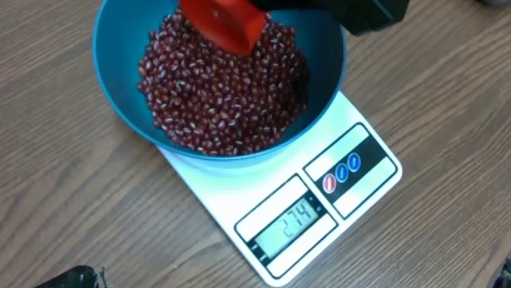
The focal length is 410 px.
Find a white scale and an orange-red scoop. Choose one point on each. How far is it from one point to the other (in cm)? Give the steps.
White scale: at (283, 202), depth ≈ 32.8 cm
Orange-red scoop: at (226, 18), depth ≈ 28.8 cm
Gap across the image ≈ 14.1 cm
Depth gap = 32.8 − 28.8 = 4.0 cm
Total distance = √(gap across the image² + depth gap²) = √(14.1² + 4.0²) = 14.7 cm
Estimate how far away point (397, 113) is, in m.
0.39
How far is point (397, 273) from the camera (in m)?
0.34
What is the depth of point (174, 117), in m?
0.30
